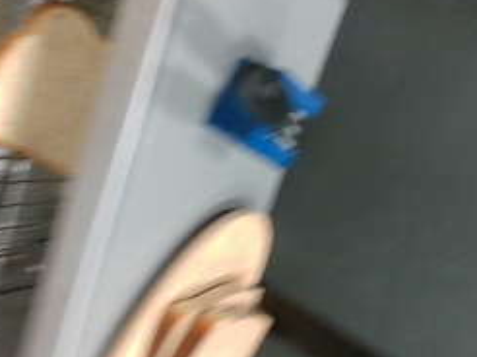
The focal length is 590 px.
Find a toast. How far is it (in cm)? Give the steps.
Position in the image: (39, 82)
Endpoints: (13, 150), (74, 7)
Apparent size = √((74 - 13)² + (150 - 7)²) = 155 px
True size ≈ 9.7 cm
Depth = focal length × true size / apparent size = 590 × 9.7 / 155 = 36.9 cm
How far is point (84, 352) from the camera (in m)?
0.350
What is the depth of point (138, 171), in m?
0.325
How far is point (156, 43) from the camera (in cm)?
30.0
